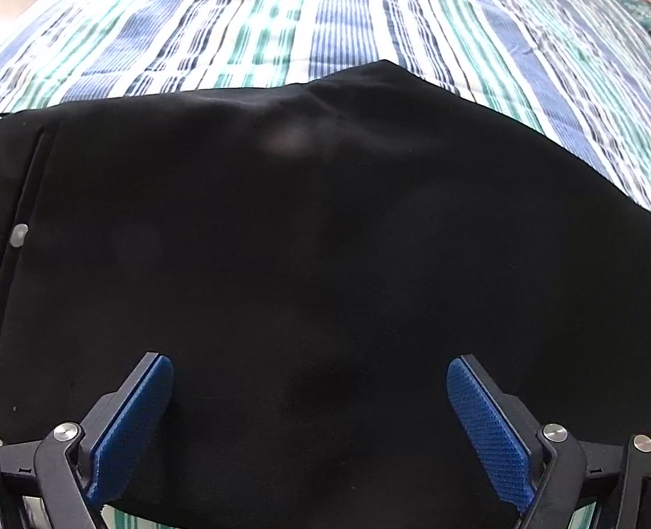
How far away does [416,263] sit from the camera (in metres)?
0.152

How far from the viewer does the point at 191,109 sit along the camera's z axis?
0.152 metres

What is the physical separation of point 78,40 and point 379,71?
317 millimetres

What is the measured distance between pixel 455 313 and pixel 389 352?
3.5 centimetres

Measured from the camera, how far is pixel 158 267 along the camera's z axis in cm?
13.2

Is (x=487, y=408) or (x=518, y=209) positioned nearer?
(x=487, y=408)

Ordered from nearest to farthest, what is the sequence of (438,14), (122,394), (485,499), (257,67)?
(122,394) < (485,499) < (257,67) < (438,14)

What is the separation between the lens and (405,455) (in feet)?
0.393

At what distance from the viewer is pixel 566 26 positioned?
1.382 ft

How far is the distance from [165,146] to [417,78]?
0.152m

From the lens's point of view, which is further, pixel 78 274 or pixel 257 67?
pixel 257 67

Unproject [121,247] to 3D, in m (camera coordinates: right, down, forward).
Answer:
(-0.083, -0.007, 0.130)

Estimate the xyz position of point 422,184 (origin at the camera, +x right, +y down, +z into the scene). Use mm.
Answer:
(48, -39, 169)

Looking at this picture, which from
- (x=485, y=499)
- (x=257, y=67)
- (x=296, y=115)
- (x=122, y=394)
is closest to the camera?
(x=122, y=394)

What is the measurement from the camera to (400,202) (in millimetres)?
162

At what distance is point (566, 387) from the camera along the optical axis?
13.8 cm

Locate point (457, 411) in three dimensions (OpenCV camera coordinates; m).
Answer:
(0.046, 0.050, 0.109)

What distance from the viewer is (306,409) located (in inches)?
4.85

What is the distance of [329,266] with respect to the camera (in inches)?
5.72

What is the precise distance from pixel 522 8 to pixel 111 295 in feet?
2.141

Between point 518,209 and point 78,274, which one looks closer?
point 78,274

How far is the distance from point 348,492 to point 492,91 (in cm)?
29.6

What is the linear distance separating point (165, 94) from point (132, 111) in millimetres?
21
